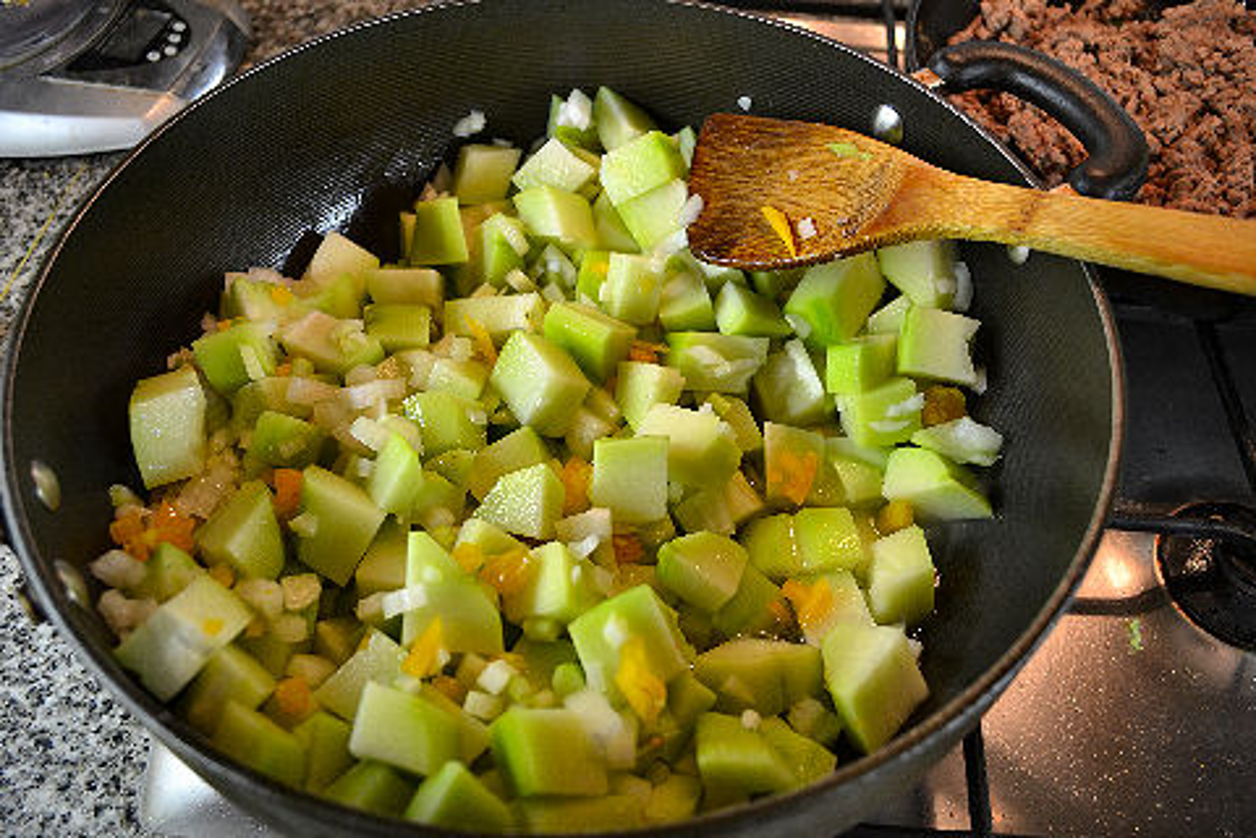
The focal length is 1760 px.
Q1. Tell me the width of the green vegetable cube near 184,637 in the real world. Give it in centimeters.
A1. 1.9 cm

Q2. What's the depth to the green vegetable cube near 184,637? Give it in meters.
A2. 0.471 m

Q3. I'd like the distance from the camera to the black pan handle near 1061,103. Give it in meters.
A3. 0.551 m

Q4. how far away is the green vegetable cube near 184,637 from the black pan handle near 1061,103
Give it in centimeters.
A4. 31.0 cm

